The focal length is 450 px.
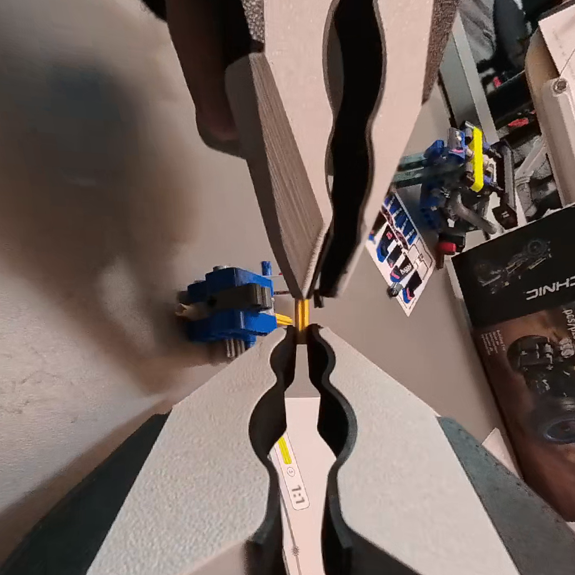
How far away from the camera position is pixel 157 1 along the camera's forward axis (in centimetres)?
24.5

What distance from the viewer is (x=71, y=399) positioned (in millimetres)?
148

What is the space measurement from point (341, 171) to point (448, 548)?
115 millimetres

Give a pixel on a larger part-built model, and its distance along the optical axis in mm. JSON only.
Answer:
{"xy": [462, 178], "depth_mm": 333}

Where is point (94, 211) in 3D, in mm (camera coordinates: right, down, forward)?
(-73, -26, 182)

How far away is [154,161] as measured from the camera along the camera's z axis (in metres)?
0.213

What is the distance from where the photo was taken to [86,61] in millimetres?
207

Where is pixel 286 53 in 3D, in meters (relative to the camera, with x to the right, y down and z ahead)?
(0.000, -0.053, 0.119)

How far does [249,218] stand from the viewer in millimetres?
244

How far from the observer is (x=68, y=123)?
19.0cm

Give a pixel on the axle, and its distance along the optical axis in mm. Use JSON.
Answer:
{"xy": [301, 313], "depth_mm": 145}

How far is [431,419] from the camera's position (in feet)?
0.292

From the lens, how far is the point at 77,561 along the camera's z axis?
0.198ft

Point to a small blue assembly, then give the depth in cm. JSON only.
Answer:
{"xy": [225, 308], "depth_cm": 17.4}
